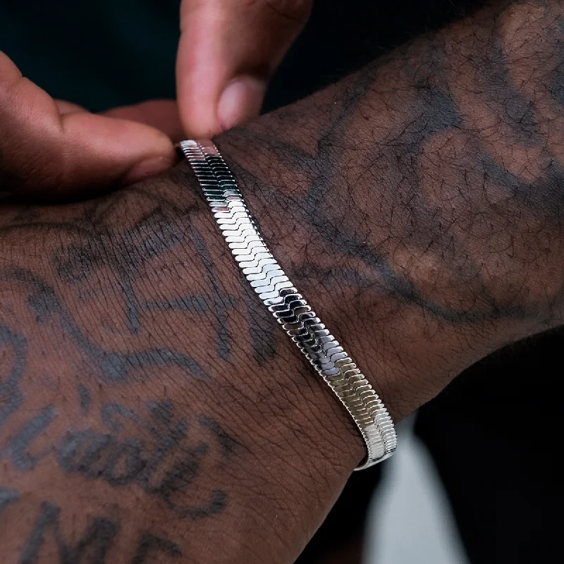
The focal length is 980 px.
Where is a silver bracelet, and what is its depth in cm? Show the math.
Pixel: (290, 304)
Opposite edges: (185, 143), (388, 456)
Size in the image = √((388 - 185)² + (456 - 143)²) = 373 px
True size ≈ 6.8 cm
Distance = focal length × true size / size in the image = 980 × 6.8 / 373 = 17.9 cm
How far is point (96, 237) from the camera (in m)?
0.185
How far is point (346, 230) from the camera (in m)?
0.181
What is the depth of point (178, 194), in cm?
18.8
